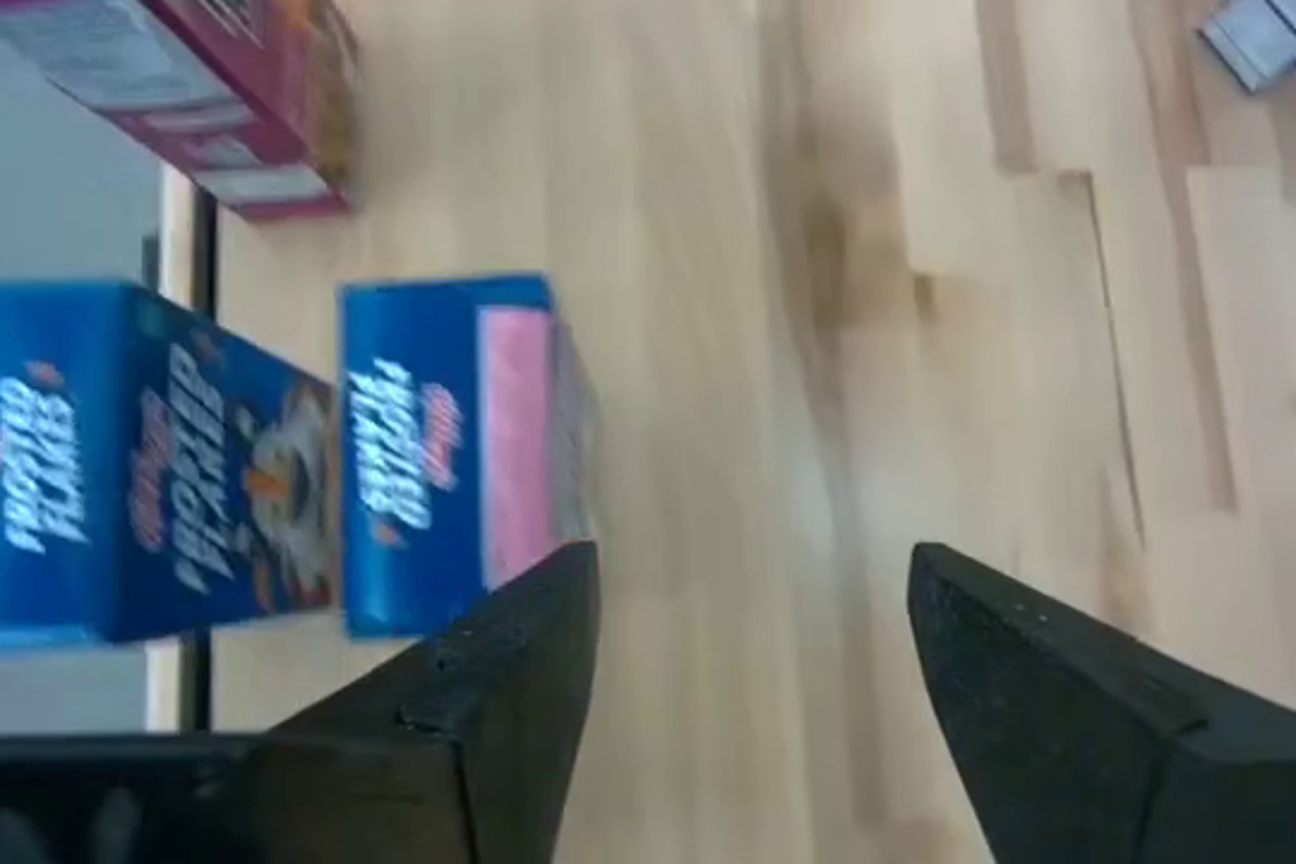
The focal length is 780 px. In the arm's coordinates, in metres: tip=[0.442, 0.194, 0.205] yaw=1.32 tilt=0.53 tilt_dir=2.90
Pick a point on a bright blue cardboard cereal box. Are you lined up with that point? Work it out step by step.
Bright blue cardboard cereal box: at (121, 464)
Where the gripper would land: (719, 580)
Offset right in the image ≈ -0.120 m
Offset up in the image ≈ 0.022 m
Image right, in the arm's axes = (cos(yaw), sin(yaw)) = (cos(1.32), sin(1.32)) = (0.248, 0.969)
Image up, in the arm's axes = (-sin(yaw), cos(yaw)) = (-0.969, 0.248)
Move = offset right × image right + offset up × image up = -0.120 × (0.248, 0.969) + 0.022 × (-0.969, 0.248) = (-0.051, -0.111) m
New position = tip + move = (0.442, 0.194) + (-0.051, -0.111) = (0.391, 0.083) m
Length of the move = √((-0.051)² + (-0.111)²) = 0.122 m
Lined up (within 0.02 m)? 0.122 ≥ 0.02, so no
